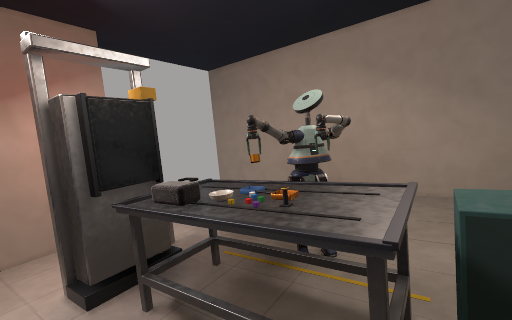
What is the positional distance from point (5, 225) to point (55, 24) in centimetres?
245.5

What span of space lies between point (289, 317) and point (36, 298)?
212.4 centimetres

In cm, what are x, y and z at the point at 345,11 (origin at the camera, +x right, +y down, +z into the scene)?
(130.1, -215.8, 376.9)

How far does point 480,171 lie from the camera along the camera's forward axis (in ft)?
11.824

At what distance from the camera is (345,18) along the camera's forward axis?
4.008 meters

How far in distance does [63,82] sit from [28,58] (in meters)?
1.553

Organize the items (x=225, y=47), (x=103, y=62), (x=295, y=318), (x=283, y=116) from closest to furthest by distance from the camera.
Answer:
(x=295, y=318), (x=103, y=62), (x=225, y=47), (x=283, y=116)

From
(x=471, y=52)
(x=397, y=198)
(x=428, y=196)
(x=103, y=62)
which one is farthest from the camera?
(x=428, y=196)

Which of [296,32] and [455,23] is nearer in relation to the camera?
[455,23]

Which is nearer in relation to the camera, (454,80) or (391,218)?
(391,218)

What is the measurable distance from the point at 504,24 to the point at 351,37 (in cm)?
190.1

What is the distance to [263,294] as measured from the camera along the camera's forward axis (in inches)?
75.77

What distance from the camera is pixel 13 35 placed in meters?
2.919

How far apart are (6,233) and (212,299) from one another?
2.824 meters

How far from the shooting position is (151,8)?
3176 millimetres

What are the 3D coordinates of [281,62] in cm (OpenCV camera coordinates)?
(50.3, -192.2, 511.1)

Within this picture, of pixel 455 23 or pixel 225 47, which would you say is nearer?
pixel 455 23

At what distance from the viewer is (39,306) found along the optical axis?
80.78 inches

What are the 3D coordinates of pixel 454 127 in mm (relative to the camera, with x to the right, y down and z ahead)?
(2837, -464, 3705)

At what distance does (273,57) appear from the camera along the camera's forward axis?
17.049ft

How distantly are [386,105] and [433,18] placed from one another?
1304 mm

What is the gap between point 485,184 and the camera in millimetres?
3591

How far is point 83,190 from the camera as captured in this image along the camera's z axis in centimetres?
200.4
